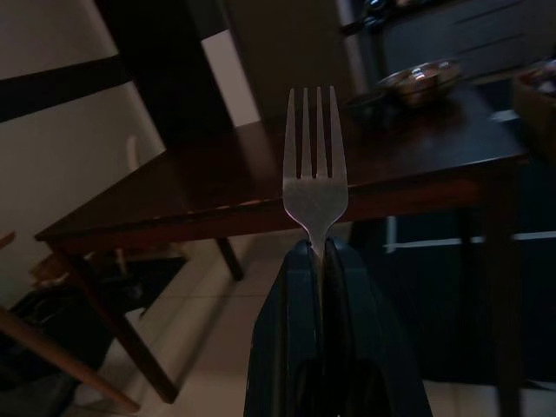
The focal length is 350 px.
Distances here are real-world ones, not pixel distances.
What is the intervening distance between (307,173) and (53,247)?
3.025ft

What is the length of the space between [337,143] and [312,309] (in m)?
0.08

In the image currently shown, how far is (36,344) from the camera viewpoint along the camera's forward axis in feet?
3.08

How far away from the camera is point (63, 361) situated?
3.189ft

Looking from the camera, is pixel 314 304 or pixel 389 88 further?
pixel 389 88

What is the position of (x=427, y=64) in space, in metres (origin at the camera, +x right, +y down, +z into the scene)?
(0.349, -0.325, 0.814)

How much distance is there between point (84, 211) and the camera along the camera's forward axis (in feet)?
2.92

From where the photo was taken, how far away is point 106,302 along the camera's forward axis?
3.018ft

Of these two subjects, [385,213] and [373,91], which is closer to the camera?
[385,213]

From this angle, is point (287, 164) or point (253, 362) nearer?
point (253, 362)

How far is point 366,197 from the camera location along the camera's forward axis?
0.54m

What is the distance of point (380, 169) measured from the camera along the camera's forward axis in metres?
0.55

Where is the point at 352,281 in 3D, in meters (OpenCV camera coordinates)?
(0.017, 0.018, 0.080)

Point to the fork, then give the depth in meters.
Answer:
(314,187), 0.119 meters

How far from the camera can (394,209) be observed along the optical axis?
21.28 inches

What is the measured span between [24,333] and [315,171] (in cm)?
110.8

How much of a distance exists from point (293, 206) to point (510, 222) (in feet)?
1.64

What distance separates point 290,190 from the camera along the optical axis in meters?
0.12
